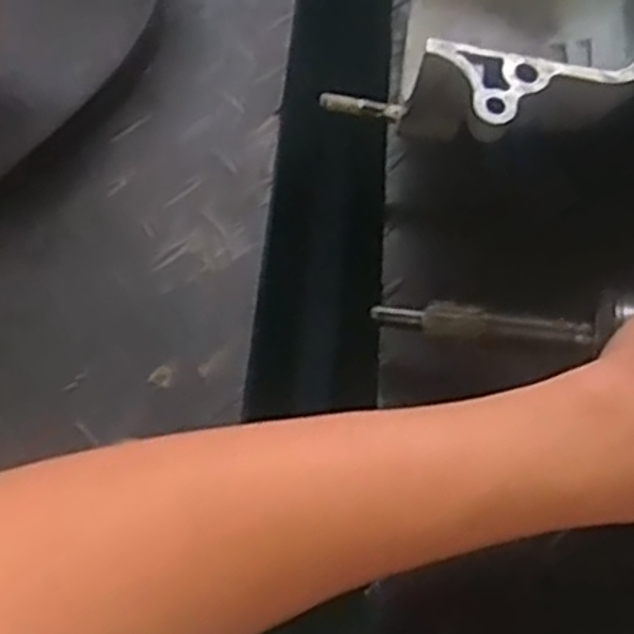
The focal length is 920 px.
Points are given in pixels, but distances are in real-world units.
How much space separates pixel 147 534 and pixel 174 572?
0.014m

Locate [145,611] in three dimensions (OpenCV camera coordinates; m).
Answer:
(-0.049, 0.086, 0.292)

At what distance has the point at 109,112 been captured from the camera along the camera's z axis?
0.514 metres

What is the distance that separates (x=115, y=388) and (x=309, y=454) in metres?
0.163

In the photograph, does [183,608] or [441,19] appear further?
[441,19]

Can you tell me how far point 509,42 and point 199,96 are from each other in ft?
0.590

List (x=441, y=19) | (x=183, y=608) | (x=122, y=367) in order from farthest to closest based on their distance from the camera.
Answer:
(x=441, y=19), (x=122, y=367), (x=183, y=608)

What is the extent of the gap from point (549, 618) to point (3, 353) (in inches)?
11.05

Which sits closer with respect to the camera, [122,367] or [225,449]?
[225,449]

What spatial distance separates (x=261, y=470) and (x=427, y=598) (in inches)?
4.53

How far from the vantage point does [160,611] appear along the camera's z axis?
0.965 ft

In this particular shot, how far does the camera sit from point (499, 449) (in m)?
0.328

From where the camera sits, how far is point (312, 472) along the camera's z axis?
31.8 centimetres

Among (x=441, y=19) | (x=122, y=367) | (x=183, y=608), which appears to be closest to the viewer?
(x=183, y=608)

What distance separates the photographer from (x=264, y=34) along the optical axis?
20.57 inches

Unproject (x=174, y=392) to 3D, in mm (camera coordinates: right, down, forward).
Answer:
(-65, 34, 449)

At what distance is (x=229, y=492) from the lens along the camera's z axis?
0.311 m

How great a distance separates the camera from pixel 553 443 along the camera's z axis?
1.080ft

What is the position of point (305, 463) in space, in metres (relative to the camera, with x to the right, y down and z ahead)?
(-0.003, 0.048, 0.319)

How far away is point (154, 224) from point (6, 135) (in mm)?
108

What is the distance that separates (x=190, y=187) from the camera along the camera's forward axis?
494mm

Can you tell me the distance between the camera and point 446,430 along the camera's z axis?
330 mm
